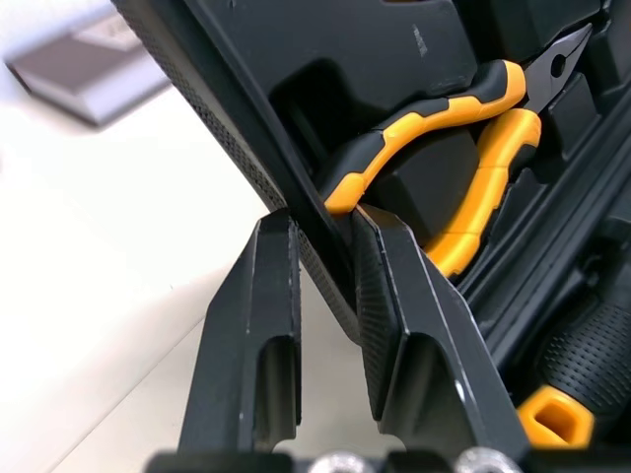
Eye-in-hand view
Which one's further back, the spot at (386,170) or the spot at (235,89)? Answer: the spot at (386,170)
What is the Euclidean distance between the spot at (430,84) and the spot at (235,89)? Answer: 61 mm
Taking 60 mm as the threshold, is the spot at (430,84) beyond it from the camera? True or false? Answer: true
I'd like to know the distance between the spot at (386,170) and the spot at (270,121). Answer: 39 mm
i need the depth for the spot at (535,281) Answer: 125 mm
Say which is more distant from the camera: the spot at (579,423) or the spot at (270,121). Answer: the spot at (579,423)
